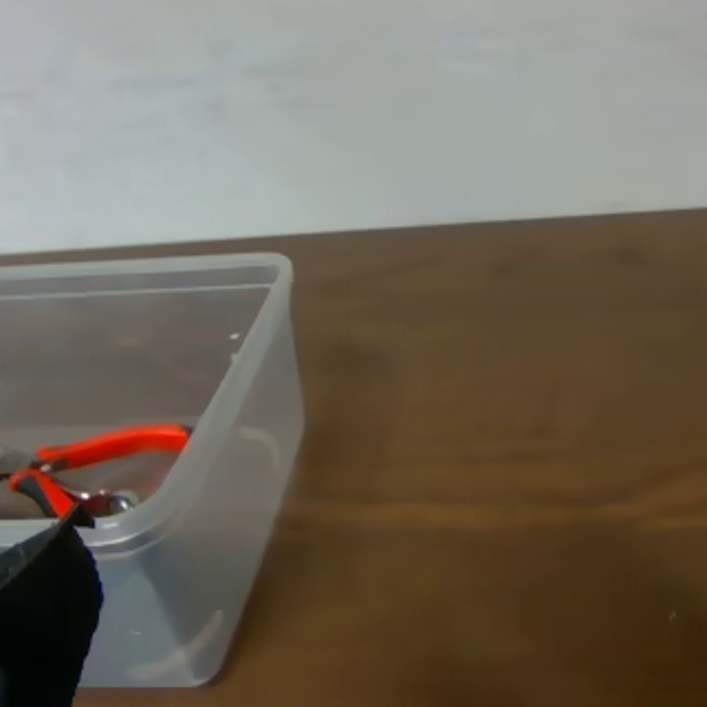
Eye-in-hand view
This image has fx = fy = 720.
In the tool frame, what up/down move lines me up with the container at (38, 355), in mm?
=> 109 down
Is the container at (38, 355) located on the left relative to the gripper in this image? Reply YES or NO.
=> YES
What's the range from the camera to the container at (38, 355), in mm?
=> 393
